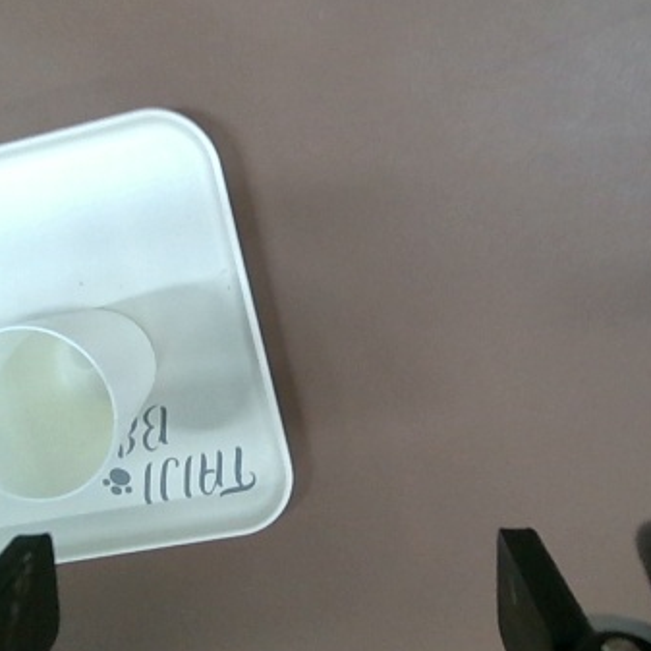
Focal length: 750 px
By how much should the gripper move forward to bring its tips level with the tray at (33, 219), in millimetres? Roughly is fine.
228
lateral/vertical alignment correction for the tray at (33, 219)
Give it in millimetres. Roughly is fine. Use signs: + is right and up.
(-136, +60)
